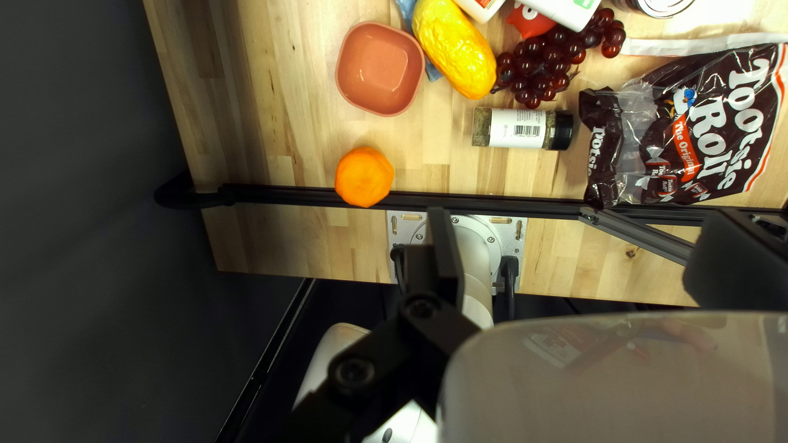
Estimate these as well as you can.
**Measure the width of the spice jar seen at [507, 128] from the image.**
Around 4.1cm, I'd say.

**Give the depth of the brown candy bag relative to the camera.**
Depth: 44.6cm.

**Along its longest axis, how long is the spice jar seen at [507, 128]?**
Around 10.7cm long.

